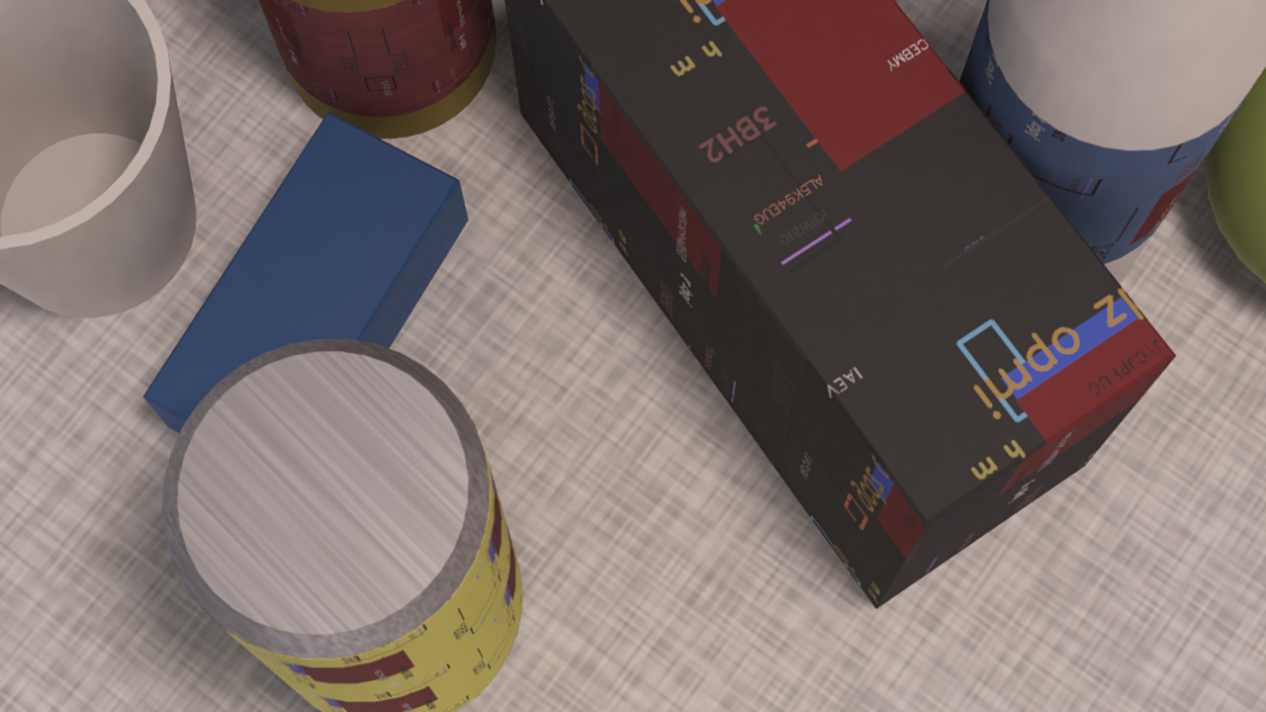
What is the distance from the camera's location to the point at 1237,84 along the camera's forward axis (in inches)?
16.27

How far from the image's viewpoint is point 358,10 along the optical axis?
19.20 inches

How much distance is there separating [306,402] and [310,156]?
132 mm

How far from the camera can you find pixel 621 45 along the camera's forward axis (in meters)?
0.461

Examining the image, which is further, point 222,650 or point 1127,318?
point 222,650

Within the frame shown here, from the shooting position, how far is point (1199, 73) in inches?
15.97

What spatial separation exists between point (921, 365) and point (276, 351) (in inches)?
5.37

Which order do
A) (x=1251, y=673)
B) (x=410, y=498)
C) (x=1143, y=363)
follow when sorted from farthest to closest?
(x=1251, y=673) → (x=1143, y=363) → (x=410, y=498)

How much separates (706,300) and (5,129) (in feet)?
0.643

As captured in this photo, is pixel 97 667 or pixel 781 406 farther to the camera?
pixel 97 667

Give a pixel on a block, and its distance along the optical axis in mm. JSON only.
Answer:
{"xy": [320, 262], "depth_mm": 518}

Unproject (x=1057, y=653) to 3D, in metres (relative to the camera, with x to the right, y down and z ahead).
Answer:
(0.108, 0.075, 0.517)

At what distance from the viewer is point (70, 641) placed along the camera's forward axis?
0.520m

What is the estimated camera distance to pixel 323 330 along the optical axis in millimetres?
513

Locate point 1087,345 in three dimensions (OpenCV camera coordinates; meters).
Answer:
(0.098, -0.002, 0.439)

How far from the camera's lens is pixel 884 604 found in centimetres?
52.1

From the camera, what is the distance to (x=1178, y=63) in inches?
15.86

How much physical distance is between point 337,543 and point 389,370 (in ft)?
0.121
